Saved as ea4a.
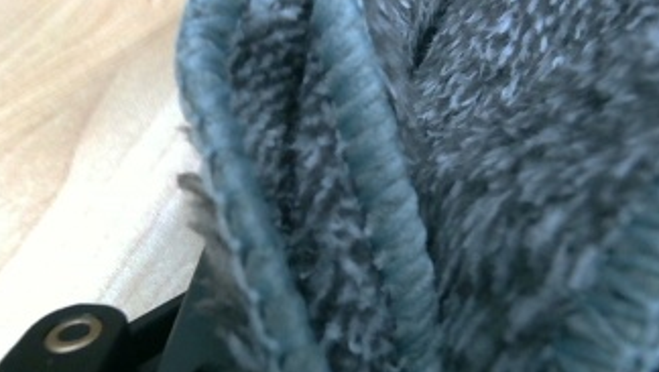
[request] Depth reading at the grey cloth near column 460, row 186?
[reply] 72 millimetres
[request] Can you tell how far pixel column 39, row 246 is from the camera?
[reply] 121 millimetres
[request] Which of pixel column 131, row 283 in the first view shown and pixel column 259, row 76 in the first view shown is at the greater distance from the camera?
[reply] Pixel column 131, row 283 in the first view shown
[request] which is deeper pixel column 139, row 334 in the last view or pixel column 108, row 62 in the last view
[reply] Pixel column 108, row 62 in the last view
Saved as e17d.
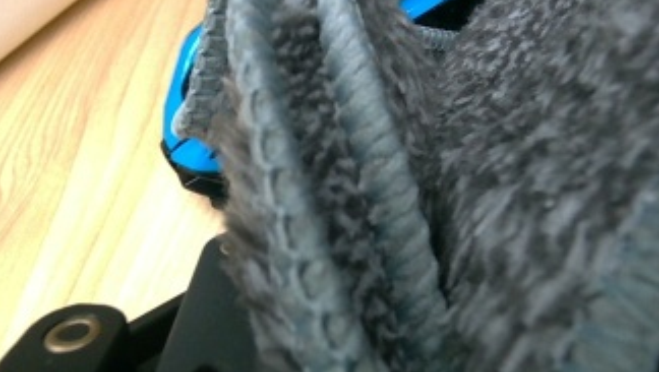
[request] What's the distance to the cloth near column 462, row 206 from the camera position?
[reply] 71 millimetres
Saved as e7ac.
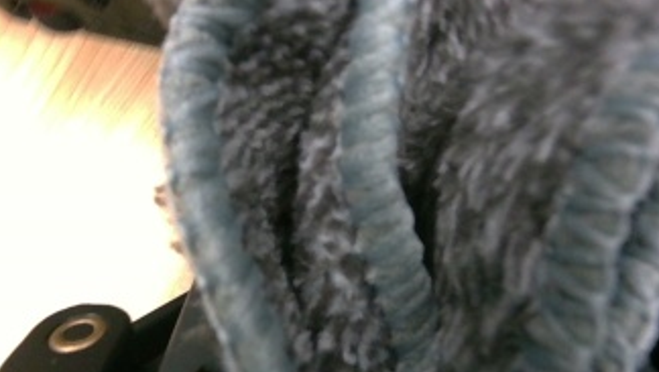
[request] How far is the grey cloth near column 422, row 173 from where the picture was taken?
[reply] 72 millimetres
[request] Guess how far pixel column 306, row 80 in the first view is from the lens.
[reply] 73 millimetres
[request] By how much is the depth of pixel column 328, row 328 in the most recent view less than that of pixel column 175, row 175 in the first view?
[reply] 75 millimetres
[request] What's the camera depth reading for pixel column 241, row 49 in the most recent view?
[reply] 64 millimetres
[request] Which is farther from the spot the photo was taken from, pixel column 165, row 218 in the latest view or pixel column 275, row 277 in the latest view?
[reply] Pixel column 165, row 218 in the latest view
